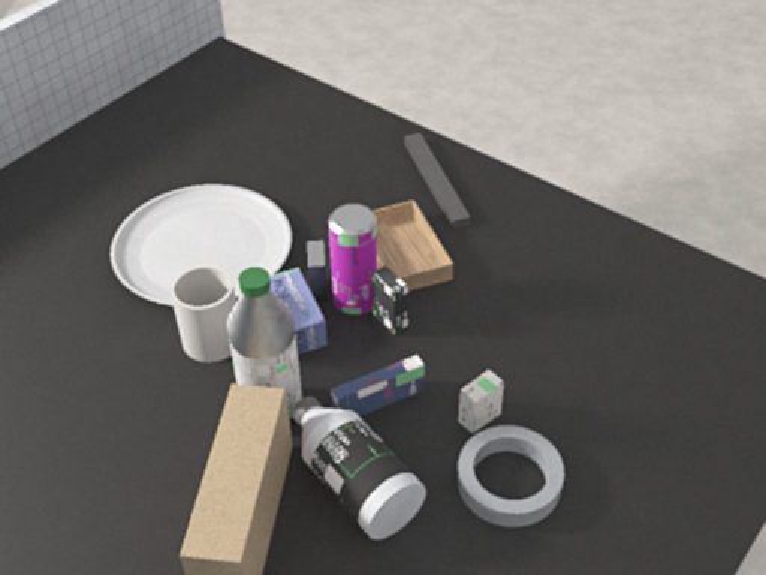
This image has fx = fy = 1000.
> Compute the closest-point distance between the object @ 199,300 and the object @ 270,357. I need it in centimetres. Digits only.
6.2
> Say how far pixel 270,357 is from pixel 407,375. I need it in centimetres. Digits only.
16.7
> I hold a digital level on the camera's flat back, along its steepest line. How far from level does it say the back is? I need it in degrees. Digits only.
45
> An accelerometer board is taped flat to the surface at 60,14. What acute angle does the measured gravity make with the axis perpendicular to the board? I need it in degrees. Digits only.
90
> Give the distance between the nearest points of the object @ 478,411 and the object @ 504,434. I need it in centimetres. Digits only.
1.6
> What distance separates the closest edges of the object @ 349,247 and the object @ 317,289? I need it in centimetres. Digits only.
0.7
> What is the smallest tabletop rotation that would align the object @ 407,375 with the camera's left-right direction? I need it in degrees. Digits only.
27
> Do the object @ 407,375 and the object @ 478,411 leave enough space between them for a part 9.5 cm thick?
no
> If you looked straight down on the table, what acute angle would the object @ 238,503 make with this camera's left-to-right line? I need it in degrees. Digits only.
83
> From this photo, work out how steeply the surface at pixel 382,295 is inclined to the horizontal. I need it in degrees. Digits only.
90
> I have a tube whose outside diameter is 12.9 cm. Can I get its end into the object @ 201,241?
yes
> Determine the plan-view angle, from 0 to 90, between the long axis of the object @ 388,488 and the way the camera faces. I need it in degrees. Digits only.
37
